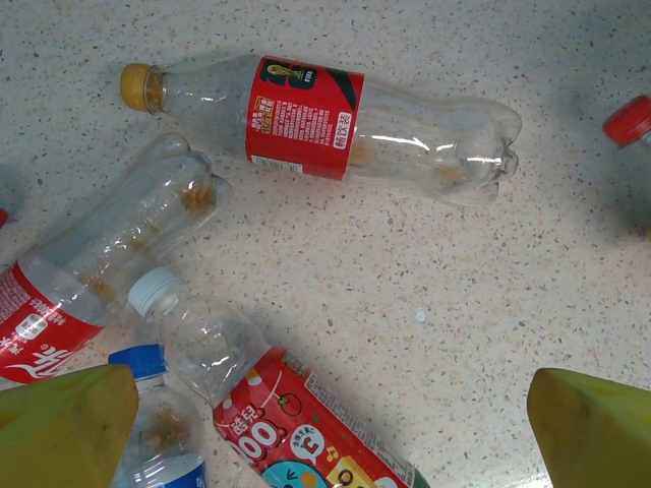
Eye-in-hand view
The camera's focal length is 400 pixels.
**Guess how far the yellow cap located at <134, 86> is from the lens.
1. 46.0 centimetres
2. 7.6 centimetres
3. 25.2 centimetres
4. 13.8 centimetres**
3. 25.2 centimetres

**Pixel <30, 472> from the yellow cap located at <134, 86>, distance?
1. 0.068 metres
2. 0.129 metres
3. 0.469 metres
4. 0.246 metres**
4. 0.246 metres

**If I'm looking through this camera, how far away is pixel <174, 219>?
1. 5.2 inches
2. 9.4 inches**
2. 9.4 inches

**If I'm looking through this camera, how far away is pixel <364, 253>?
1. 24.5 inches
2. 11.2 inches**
2. 11.2 inches

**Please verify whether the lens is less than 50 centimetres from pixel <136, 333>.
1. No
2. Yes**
2. Yes

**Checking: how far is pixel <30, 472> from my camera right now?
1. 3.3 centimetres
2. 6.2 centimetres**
2. 6.2 centimetres

